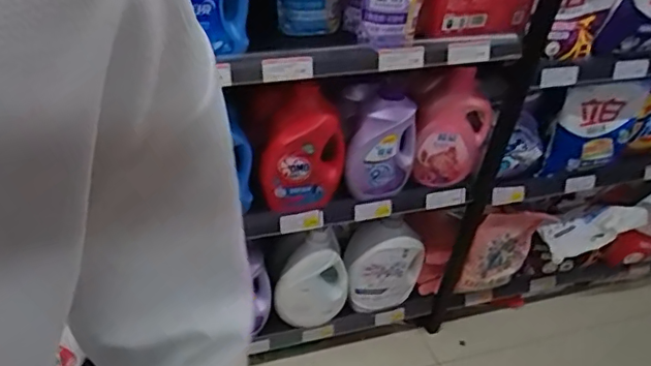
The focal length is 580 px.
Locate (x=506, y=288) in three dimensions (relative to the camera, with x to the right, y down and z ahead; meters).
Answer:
(0.546, 0.326, 1.799)

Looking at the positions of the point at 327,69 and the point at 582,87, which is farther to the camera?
the point at 582,87

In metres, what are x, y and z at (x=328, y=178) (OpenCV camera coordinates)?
(0.003, -0.008, 1.315)

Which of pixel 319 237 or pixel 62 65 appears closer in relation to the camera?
pixel 62 65

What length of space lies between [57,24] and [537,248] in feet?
5.56

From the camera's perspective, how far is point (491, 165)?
1.47m

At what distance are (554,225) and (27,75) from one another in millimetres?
1735

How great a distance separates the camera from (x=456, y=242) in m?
1.65

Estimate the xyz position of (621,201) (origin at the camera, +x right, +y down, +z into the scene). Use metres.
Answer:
(0.838, 0.059, 1.749)

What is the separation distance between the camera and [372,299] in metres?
1.56

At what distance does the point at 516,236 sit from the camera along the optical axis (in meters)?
1.58

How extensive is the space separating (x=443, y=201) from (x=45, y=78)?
128.4cm

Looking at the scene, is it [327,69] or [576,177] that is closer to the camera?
[327,69]

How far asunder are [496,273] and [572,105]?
1.552 ft

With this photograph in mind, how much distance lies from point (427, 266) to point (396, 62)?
71.9 cm

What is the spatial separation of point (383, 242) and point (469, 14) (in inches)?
23.11

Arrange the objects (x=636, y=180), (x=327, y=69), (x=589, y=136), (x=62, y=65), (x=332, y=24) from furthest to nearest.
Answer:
(x=636, y=180) > (x=589, y=136) > (x=332, y=24) > (x=327, y=69) > (x=62, y=65)

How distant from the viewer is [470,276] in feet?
5.36

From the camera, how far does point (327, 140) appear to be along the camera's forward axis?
1269 millimetres

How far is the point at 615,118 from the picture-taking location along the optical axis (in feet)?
5.08

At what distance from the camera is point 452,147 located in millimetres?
1372

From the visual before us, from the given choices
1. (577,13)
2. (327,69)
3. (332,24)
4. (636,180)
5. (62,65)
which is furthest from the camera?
(636,180)

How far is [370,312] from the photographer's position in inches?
62.64
